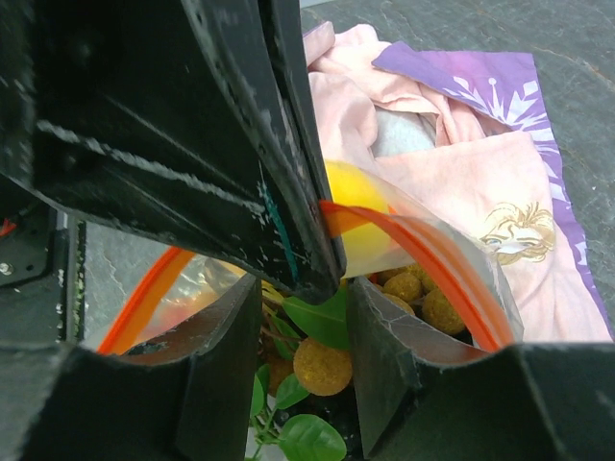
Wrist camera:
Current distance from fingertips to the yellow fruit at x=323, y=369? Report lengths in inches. roughly 2.0 in
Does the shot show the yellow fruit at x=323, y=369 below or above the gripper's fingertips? below
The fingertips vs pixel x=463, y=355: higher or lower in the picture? higher
